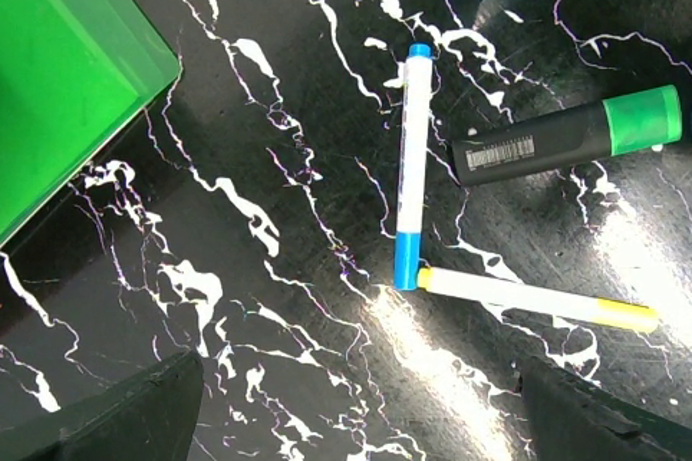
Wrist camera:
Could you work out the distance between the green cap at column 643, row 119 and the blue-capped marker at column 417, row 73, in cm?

Around 10.9 cm.

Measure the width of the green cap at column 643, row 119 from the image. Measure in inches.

Probably around 1.3 in.

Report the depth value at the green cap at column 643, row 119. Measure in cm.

25.9 cm or so.

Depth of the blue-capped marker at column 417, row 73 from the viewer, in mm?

Roughly 277 mm.

